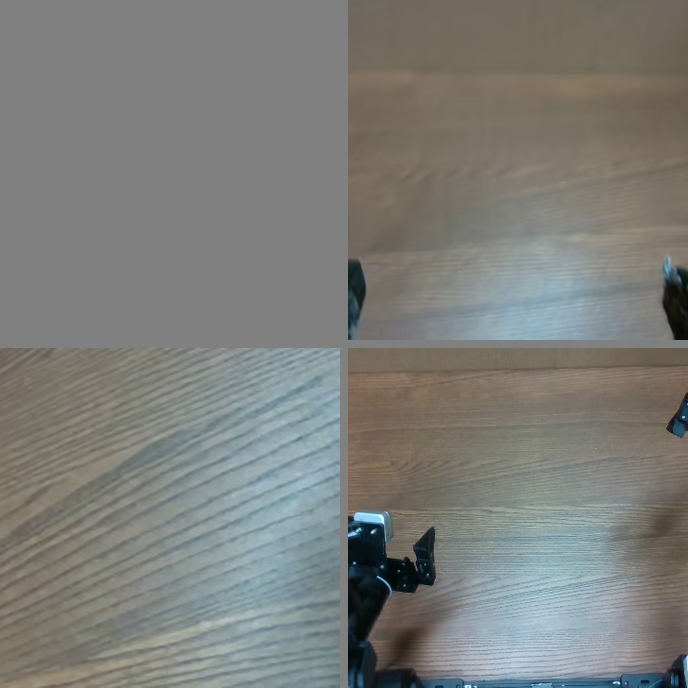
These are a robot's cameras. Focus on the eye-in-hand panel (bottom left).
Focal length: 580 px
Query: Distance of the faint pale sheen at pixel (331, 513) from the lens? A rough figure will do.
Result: 338 mm.
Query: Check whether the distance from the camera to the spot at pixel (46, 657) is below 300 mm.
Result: No.
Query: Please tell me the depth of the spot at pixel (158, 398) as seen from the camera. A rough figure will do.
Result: 371 mm.
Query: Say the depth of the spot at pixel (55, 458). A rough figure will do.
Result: 396 mm.
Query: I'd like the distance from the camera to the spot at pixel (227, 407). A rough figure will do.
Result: 357 mm.
